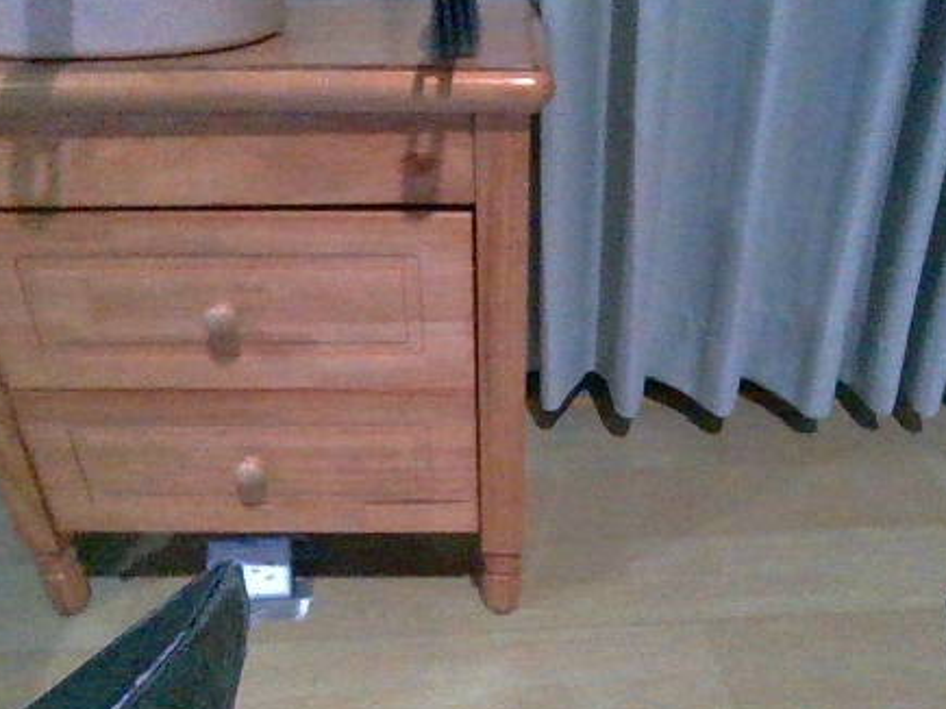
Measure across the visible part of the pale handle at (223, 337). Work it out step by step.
Real size: about 4.3 cm
Edges: (218, 306), (228, 359)
Size in pixels = sqrt((228 - 218)^2 + (359 - 306)^2) = 54 px
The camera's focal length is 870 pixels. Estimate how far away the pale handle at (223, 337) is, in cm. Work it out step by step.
Distance = focal length * real size / size in pixels = 870 * 4.3 / 54 = 69.3 cm
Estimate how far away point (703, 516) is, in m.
0.99
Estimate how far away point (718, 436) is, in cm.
113.9
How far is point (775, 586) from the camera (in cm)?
89.2
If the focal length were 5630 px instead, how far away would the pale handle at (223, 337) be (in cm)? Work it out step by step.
Distance = focal length * real size / size in pixels = 5630 * 4.3 / 54 = 448.3 cm
